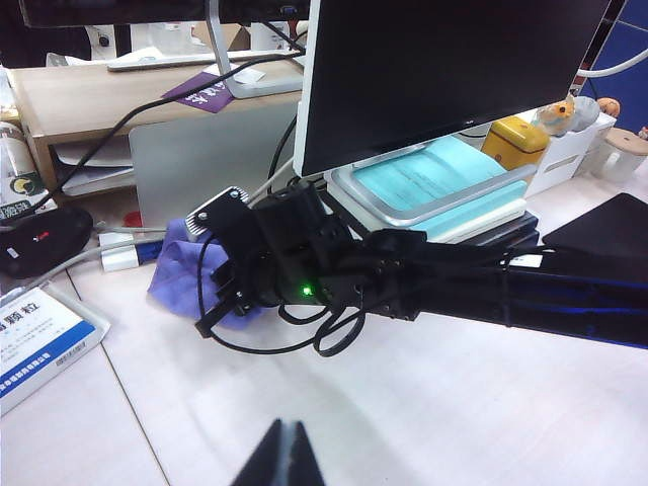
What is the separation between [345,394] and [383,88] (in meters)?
0.316

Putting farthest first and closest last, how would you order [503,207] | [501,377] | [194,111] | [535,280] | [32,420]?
[503,207] > [194,111] > [501,377] > [32,420] > [535,280]

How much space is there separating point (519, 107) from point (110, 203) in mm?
594

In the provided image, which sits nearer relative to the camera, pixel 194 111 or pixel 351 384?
pixel 351 384

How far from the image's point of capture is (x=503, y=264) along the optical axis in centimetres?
32.8

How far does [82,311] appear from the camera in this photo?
1.613ft

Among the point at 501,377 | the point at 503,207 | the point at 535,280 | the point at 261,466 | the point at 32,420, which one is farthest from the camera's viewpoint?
the point at 503,207

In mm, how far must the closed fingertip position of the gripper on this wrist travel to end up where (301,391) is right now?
400

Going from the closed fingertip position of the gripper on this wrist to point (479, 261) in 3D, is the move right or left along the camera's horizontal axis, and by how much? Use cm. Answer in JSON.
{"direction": "right", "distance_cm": 11.6}

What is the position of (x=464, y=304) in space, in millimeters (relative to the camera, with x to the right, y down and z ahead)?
(94, 43, 329)

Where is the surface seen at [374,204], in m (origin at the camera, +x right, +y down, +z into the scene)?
(0.052, -0.051, 0.579)

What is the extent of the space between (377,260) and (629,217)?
0.704m

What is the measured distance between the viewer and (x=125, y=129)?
22.47 inches

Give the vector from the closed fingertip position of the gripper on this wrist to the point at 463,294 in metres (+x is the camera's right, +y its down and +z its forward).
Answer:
(0.103, -0.002, 0.236)

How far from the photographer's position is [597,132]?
866 millimetres

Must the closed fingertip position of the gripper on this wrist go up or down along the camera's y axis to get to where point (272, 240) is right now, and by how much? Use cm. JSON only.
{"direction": "up", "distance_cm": 4.1}

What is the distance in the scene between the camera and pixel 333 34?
0.383 meters

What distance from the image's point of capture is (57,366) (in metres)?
0.445

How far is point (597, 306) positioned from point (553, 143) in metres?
0.557

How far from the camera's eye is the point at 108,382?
453mm

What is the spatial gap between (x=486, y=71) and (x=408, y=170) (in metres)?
0.166

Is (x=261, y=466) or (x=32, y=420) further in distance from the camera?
(x=32, y=420)

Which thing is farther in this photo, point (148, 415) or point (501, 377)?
point (501, 377)

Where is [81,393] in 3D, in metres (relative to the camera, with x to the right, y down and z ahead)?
(-0.239, 0.142, 0.441)

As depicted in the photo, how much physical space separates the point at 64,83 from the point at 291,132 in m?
0.320

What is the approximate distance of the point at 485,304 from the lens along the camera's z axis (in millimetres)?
321

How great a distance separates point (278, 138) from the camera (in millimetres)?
649
